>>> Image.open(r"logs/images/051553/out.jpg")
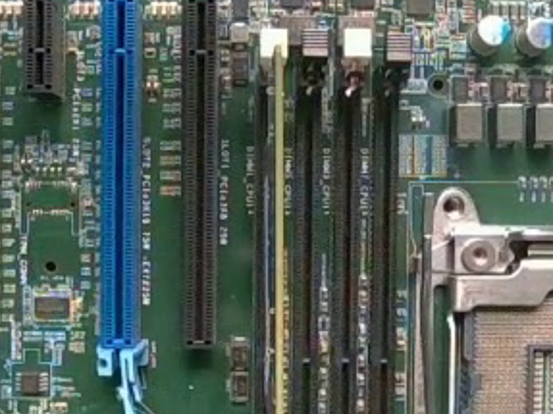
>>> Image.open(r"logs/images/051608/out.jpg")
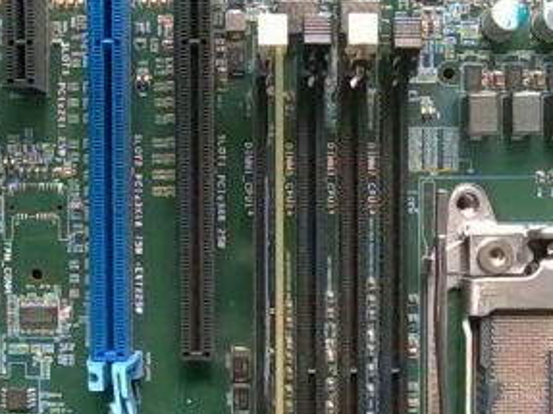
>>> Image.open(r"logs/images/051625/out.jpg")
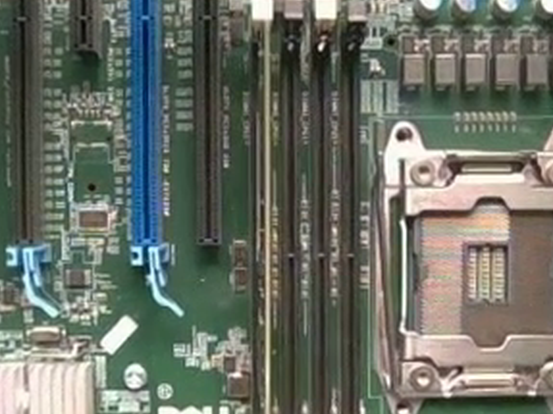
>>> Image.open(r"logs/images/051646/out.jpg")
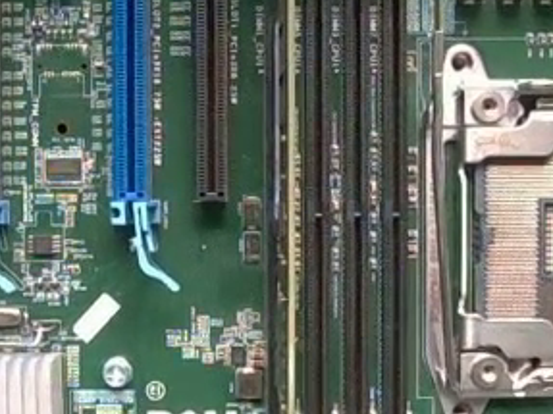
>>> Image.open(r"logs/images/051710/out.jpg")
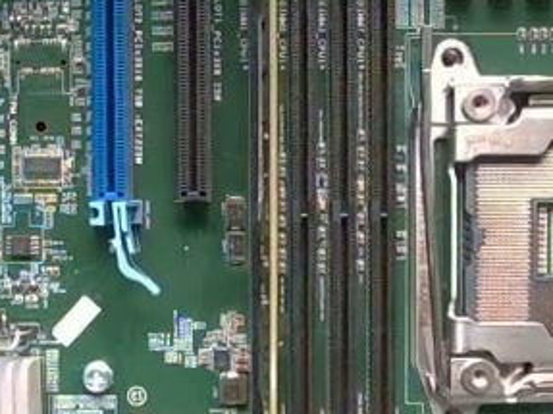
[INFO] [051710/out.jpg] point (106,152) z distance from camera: 19 centimeters.
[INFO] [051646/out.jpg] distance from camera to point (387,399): 20 centimeters.
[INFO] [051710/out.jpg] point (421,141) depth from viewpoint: 18 centimeters.
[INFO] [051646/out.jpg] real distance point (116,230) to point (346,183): 6 centimeters.
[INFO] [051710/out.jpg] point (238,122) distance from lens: 20 centimeters.
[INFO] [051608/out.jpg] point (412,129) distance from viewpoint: 19 centimeters.
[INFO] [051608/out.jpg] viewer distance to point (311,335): 19 centimeters.
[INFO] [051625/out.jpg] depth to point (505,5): 26 centimeters.
